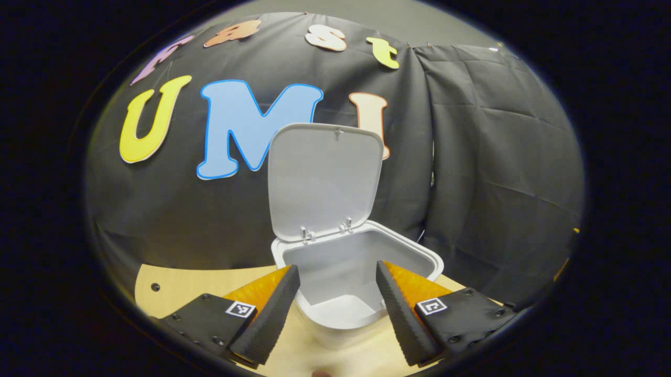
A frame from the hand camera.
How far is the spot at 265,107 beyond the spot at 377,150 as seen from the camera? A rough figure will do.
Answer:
107mm
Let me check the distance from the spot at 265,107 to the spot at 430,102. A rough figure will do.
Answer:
844mm
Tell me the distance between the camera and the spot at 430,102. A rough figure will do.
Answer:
709mm
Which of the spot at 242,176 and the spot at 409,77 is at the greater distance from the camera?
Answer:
the spot at 409,77
